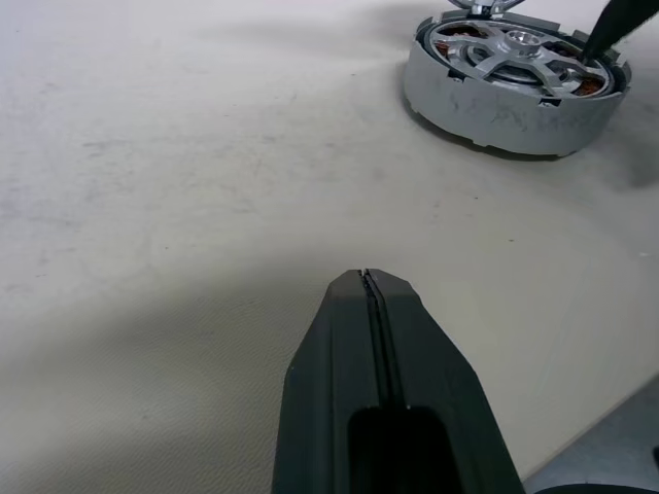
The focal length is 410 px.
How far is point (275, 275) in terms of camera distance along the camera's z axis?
121mm

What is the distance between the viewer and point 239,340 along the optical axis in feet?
0.345

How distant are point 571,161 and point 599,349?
0.319 ft

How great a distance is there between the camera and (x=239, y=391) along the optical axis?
9.7cm

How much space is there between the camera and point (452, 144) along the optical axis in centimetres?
17.7

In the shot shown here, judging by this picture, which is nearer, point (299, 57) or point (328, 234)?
point (328, 234)

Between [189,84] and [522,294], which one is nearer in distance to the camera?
[522,294]

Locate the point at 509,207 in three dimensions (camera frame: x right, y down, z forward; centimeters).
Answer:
(6.7, -1.5, 15.1)

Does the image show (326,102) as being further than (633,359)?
Yes

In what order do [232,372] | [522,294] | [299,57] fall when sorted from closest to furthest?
[232,372] < [522,294] < [299,57]

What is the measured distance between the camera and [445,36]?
0.620ft

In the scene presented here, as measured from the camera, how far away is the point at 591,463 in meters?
0.094

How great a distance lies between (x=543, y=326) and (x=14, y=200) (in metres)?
0.171

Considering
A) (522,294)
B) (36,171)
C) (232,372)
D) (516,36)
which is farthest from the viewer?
(516,36)

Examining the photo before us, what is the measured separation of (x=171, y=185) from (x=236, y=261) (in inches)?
1.71

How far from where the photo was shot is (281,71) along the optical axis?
20.7 centimetres

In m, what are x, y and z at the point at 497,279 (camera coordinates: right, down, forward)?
(0.052, 0.010, 0.126)

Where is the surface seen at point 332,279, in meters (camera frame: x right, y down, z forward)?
(0.001, 0.009, 0.121)

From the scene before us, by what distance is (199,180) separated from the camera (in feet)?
0.481

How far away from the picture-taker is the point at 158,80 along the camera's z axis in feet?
0.627

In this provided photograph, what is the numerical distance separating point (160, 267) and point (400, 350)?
0.082 metres

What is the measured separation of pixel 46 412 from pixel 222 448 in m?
0.041

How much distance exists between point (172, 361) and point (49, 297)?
0.134ft
